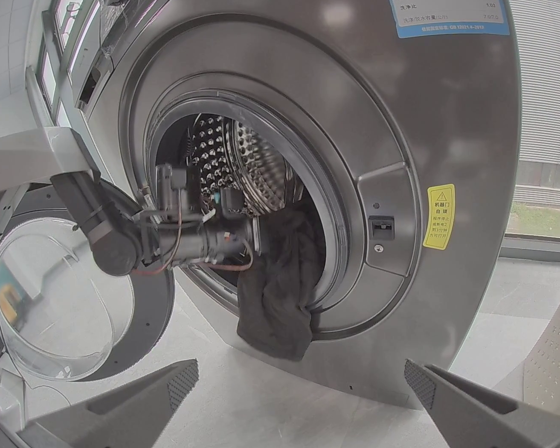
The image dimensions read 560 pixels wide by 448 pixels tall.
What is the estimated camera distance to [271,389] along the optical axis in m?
0.489

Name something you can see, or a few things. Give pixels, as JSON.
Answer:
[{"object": "cloth", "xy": [283, 290]}]

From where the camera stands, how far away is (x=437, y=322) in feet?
0.605

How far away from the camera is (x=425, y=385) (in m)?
0.065

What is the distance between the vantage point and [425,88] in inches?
4.16

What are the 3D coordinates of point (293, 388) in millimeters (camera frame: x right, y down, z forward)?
(30, 422, 477)

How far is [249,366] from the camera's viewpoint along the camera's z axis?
572 millimetres

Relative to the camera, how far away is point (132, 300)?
0.363 metres

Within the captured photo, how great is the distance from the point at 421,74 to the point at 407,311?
214 millimetres

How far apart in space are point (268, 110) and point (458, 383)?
0.207 metres

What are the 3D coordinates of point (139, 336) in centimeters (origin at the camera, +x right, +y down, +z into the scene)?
(-30.3, 22.9, 38.9)

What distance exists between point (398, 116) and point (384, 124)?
0.011m

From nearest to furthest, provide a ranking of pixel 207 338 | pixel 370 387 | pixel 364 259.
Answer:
pixel 364 259
pixel 370 387
pixel 207 338

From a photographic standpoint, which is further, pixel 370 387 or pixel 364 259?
pixel 370 387

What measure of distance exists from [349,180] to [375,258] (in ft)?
0.261

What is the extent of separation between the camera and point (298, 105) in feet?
0.533

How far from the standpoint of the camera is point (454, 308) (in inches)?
6.50

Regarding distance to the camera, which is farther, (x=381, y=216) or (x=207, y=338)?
(x=207, y=338)
